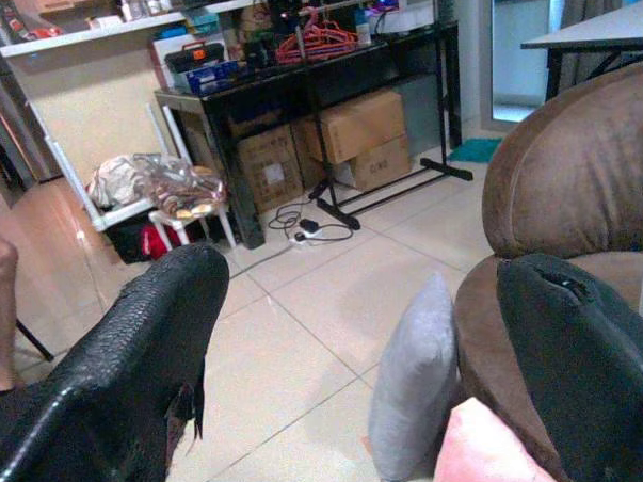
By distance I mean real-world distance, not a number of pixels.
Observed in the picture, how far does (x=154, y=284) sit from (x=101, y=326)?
1.2cm

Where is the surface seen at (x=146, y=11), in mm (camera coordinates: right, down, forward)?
(-819, -1078, 2031)

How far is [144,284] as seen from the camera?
0.247 ft

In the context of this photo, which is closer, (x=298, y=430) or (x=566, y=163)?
(x=566, y=163)

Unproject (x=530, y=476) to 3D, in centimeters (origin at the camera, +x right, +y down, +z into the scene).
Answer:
(28.7, 32.3, 59.3)

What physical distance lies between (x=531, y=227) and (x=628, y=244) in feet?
0.67

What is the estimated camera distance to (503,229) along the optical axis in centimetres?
89.4

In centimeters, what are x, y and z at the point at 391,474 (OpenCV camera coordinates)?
(15.2, 50.2, 93.5)

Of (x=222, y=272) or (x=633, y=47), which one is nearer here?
(x=222, y=272)

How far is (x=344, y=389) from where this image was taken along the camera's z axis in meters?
1.21

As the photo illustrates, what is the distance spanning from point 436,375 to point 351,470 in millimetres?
386

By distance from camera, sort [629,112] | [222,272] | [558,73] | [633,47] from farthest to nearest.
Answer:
[558,73] > [633,47] > [629,112] > [222,272]

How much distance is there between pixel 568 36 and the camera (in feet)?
3.77

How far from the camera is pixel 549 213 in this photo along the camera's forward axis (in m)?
0.86

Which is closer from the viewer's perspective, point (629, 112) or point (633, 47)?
point (629, 112)

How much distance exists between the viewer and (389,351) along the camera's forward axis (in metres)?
0.90

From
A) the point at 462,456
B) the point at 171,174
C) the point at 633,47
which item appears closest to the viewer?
the point at 462,456

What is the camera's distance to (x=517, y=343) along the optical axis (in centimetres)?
9.2

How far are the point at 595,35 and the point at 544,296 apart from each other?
4.300ft

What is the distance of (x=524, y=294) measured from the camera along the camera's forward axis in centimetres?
8.9

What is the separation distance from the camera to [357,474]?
39.05 inches

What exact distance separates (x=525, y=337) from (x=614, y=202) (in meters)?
0.93

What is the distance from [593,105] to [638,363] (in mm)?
965
